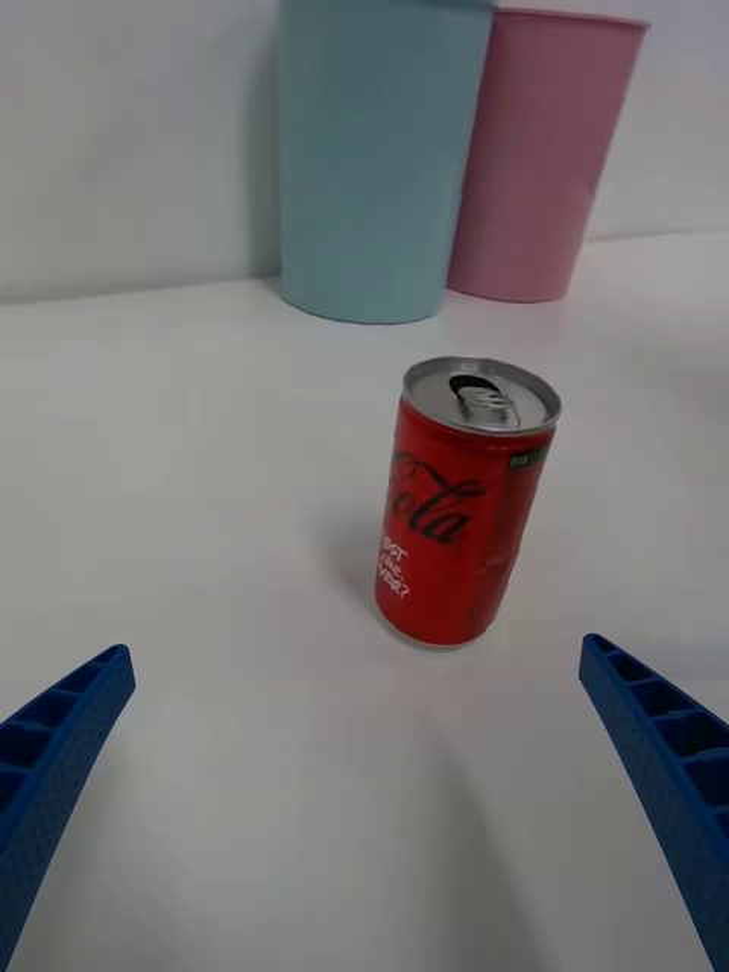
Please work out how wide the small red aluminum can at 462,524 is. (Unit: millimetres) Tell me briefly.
The breadth of the small red aluminum can at 462,524 is about 49mm.
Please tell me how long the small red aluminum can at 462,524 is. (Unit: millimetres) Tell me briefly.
Taking its longest dimension, the small red aluminum can at 462,524 measures about 111mm.
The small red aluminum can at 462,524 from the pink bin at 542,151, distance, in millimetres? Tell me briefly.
The small red aluminum can at 462,524 and the pink bin at 542,151 are 442mm apart.
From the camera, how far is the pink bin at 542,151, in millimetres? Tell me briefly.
In this image, the depth of the pink bin at 542,151 is roughly 501mm.
